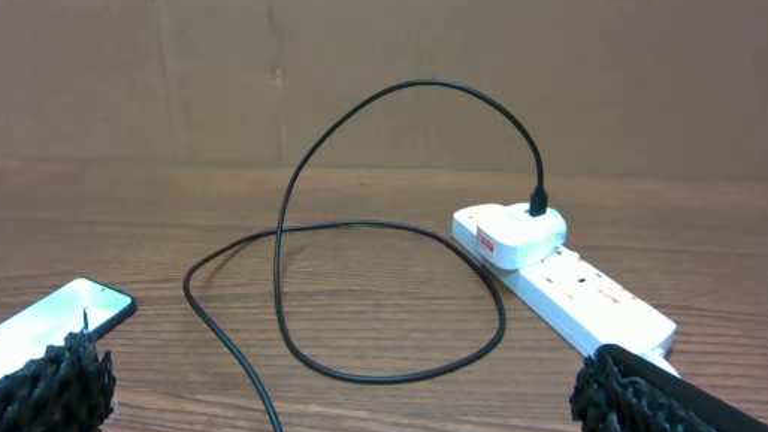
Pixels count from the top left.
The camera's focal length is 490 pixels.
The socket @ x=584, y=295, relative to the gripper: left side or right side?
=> I'd say right.
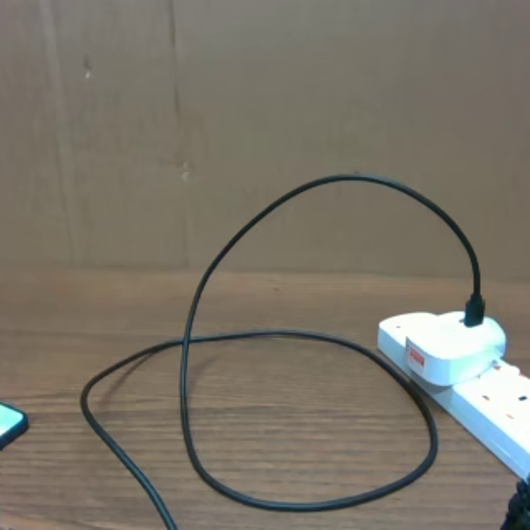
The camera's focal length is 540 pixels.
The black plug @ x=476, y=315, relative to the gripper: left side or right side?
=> I'd say right.
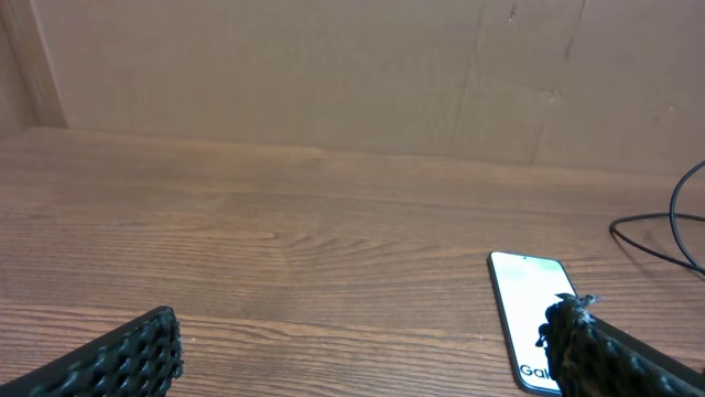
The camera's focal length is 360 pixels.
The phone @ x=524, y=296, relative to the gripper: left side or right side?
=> I'd say right.
